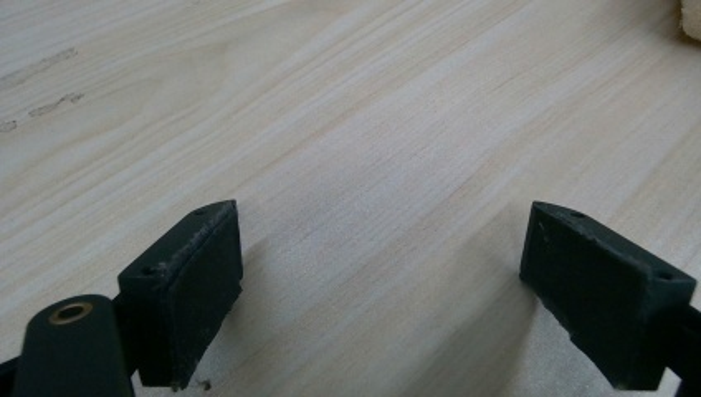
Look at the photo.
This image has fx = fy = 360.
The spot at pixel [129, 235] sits 4.4 inches from the camera.
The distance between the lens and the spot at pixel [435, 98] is 5.4 inches.
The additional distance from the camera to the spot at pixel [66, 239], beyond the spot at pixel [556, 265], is 1.2 inches.
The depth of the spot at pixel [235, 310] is 4.0 inches.
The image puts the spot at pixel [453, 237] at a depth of 4.3 inches.
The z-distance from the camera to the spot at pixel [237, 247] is 3.6 inches.
